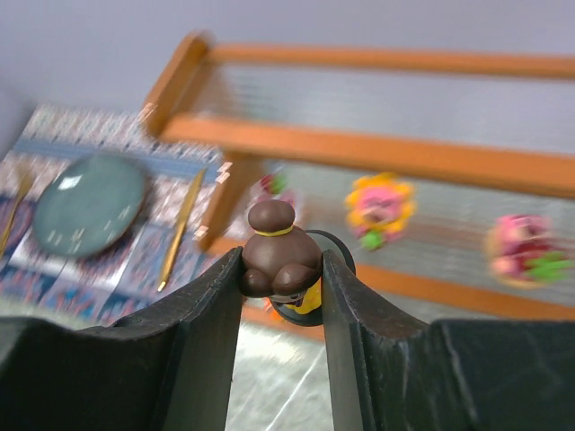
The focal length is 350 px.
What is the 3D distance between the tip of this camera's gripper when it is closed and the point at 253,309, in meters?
0.336

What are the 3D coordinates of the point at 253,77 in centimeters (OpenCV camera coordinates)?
(-3.5, -11.7, 30.3)

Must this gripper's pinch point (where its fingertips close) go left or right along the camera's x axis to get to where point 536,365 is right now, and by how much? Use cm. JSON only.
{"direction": "right", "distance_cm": 2.7}

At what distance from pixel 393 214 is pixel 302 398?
266 mm

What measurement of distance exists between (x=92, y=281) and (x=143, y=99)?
35.9 centimetres

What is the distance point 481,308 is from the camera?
0.965 ft

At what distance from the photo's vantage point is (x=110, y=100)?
71.8cm

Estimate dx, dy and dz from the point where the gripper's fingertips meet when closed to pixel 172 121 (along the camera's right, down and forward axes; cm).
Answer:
(-8.7, -8.9, 11.9)

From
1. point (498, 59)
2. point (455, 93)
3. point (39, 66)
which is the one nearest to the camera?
point (498, 59)

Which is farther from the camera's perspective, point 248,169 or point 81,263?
point 81,263

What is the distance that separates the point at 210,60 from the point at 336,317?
10.99 inches

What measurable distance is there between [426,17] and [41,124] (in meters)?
0.792

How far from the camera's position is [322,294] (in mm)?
131

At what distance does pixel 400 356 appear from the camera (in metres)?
0.043

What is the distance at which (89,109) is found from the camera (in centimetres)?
76.1

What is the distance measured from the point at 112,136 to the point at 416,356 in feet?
2.575

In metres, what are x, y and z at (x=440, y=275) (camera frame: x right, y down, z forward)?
(0.194, 0.081, 0.466)

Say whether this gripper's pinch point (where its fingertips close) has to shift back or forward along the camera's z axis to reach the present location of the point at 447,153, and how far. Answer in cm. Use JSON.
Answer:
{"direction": "forward", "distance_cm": 6.3}

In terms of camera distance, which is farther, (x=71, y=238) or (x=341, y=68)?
(x=71, y=238)

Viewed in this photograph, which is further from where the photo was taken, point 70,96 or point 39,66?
point 70,96

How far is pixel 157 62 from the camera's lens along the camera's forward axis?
1.935 ft

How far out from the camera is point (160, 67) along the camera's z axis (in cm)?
59.9

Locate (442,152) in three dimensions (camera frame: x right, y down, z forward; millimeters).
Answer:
(90, -37, 214)

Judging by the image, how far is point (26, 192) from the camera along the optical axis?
0.676 m

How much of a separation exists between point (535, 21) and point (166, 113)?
405 millimetres

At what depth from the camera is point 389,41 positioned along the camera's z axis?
45.4 centimetres

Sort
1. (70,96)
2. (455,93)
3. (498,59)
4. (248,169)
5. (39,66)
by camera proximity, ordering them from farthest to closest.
(70,96) > (39,66) > (248,169) > (455,93) > (498,59)
